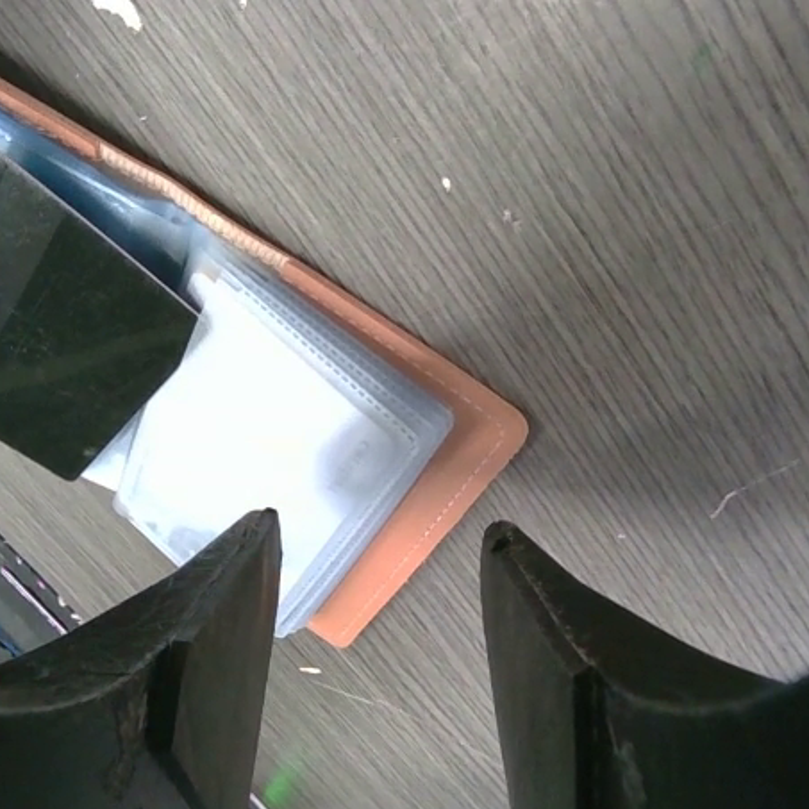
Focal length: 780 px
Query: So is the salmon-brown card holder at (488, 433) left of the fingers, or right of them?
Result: right
